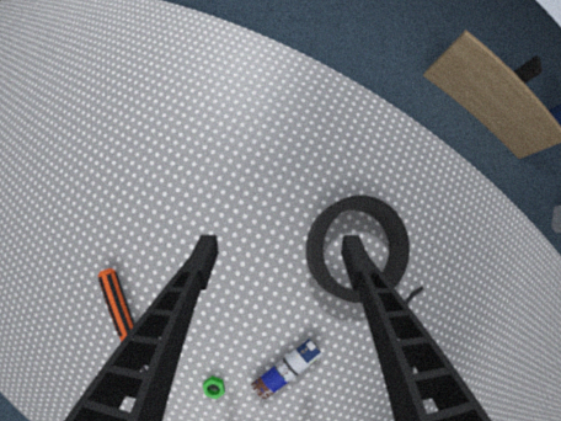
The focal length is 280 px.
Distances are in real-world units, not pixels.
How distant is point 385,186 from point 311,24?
133.0 cm

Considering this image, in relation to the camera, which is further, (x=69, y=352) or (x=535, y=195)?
(x=535, y=195)

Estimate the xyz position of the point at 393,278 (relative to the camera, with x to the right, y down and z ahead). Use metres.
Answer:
(0.104, 0.062, 0.242)

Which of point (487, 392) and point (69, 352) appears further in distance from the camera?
point (487, 392)

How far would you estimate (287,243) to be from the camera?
260mm

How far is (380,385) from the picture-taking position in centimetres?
24.8

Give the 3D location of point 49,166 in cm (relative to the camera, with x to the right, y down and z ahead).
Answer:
(-25.8, -5.1, 24.1)

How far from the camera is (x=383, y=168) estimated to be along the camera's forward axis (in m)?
0.283

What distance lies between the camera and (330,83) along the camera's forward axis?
0.291m

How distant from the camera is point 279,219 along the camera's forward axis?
10.32 inches

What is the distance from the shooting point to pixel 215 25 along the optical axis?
288mm

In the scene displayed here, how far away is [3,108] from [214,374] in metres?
0.442

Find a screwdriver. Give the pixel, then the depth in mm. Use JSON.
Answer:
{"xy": [116, 303], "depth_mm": 215}

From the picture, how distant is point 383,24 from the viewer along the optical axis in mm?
1294

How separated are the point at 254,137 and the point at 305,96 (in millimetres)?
73

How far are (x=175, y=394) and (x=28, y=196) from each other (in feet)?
0.887

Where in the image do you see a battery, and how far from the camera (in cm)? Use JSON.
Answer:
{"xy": [287, 369], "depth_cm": 22.3}

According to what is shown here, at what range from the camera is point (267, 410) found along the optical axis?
0.232 metres

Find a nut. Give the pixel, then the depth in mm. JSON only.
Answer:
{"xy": [210, 392], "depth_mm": 225}
